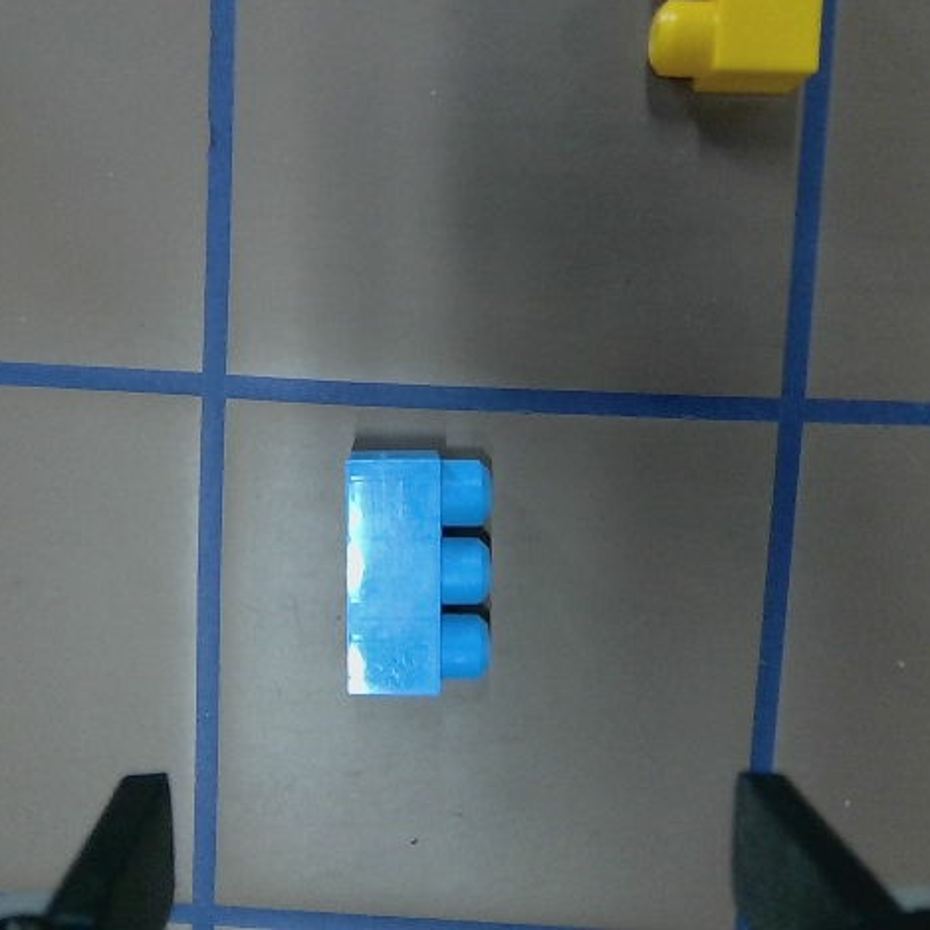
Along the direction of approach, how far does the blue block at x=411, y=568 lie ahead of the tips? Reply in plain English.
Still 201 mm.
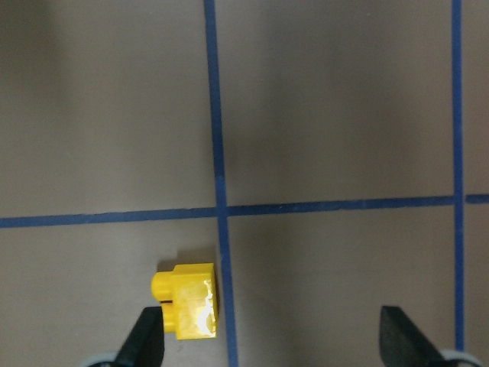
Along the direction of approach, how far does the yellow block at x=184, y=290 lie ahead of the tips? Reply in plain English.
Still 158 mm.
